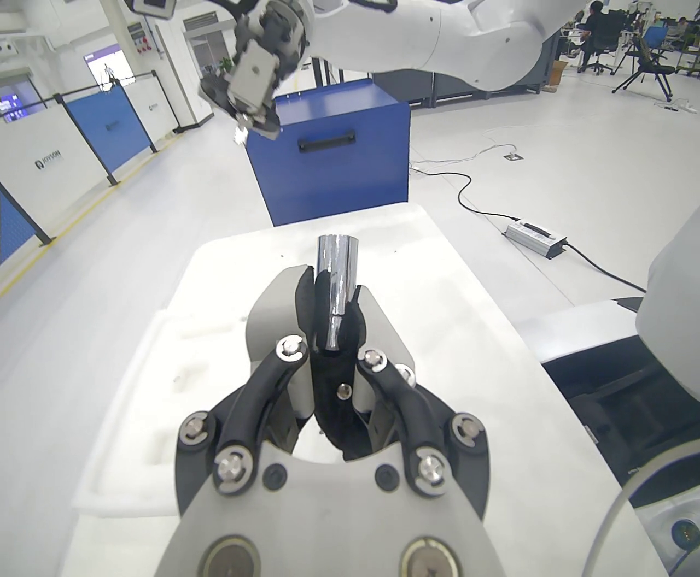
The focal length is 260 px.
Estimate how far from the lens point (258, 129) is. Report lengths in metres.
0.177
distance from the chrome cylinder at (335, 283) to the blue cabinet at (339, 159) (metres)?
0.638
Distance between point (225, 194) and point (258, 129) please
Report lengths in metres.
2.661
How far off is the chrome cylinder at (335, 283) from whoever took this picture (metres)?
0.115
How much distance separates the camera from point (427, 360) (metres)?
0.360
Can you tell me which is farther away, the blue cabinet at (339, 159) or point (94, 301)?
point (94, 301)
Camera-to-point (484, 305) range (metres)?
0.409
